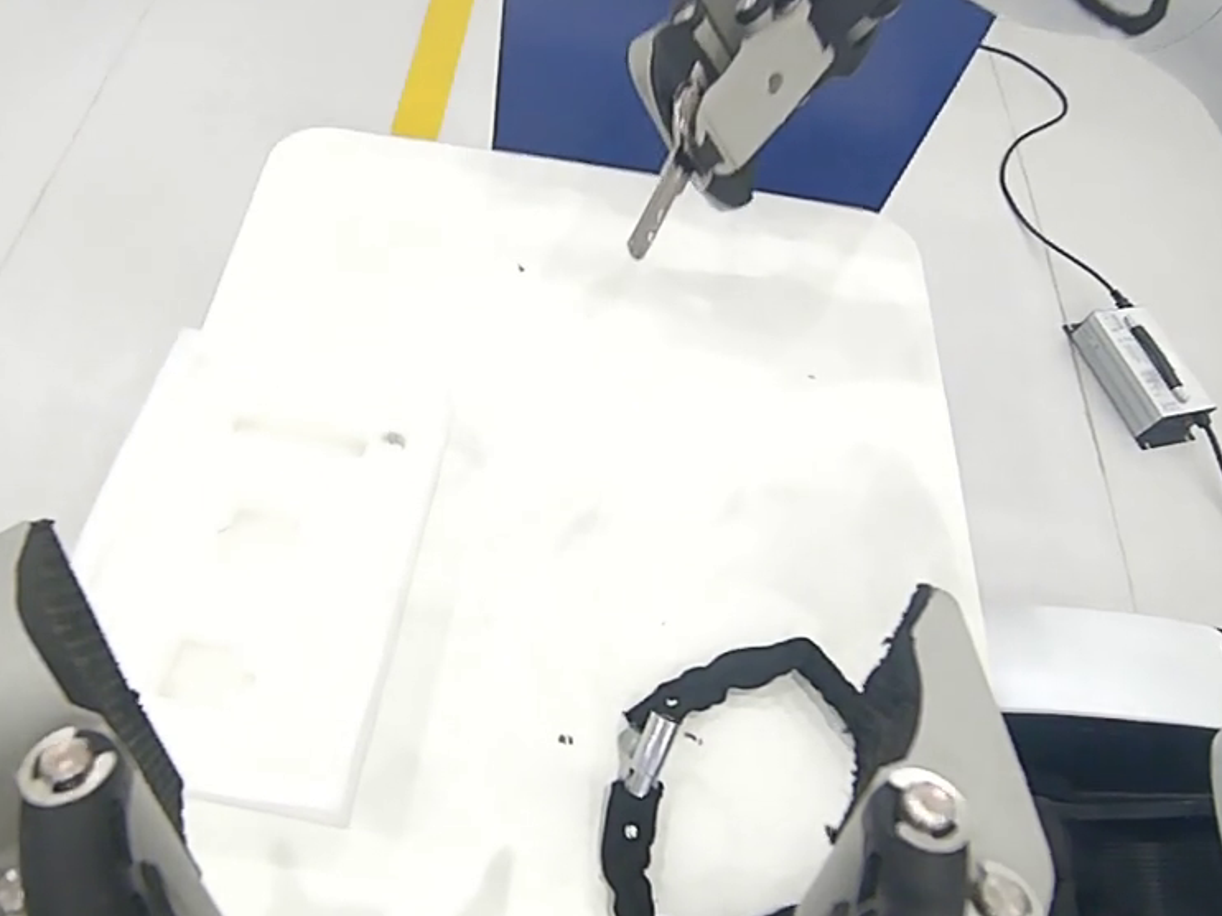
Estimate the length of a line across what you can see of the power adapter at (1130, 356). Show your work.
Actual size ~ 28.6 cm
Opposite edges: (1099, 310), (1186, 438)
Size in the image = sqrt((1186 - 1099)**2 + (438 - 310)**2) = 155 px
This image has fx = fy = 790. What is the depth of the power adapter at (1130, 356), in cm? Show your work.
Depth = focal length * actual size / size in the image = 790 * 28.6 / 155 = 145.8 cm
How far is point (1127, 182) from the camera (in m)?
1.77
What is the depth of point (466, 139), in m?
1.62
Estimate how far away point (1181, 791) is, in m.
0.82
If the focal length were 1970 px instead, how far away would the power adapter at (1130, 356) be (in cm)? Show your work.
Depth = focal length * actual size / size in the image = 1970 * 28.6 / 155 = 363.5 cm
